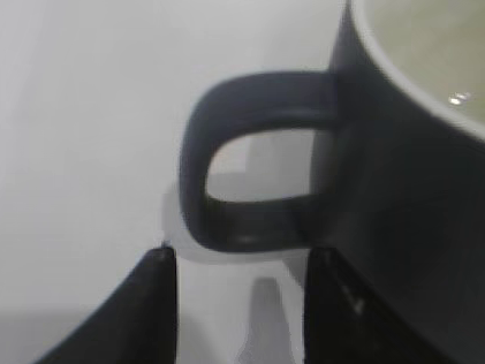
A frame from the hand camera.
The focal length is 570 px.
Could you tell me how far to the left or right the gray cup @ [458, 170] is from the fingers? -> 3.2 cm to the right.
